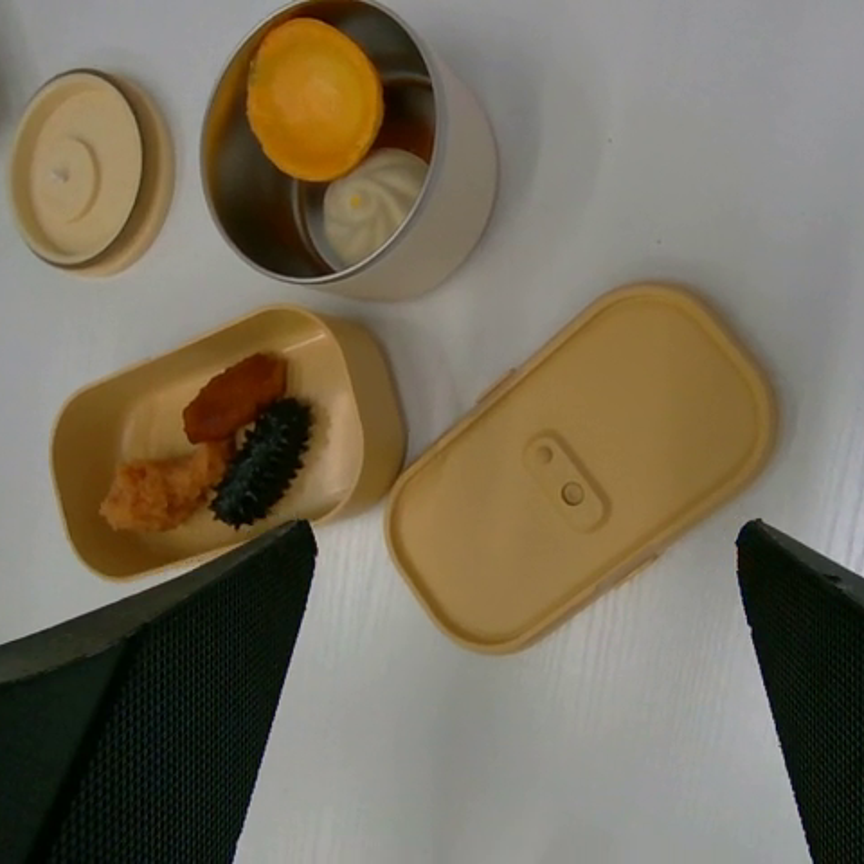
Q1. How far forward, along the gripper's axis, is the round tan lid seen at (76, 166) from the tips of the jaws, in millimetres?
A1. 291 millimetres from the fingertips.

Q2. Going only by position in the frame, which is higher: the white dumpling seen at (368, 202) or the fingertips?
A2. In the frame, the white dumpling seen at (368, 202) appears higher than the fingertips.

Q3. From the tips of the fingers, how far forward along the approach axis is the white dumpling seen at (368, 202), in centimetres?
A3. Something like 18.6 centimetres.

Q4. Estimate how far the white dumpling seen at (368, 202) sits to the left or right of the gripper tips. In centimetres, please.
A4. 6.7 centimetres to the left to line up with the white dumpling seen at (368, 202).

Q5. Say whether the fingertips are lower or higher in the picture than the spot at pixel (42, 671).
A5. In the picture, the fingertips appear higher than the spot at pixel (42, 671).

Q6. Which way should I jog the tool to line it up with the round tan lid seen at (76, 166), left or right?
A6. Easy: left.

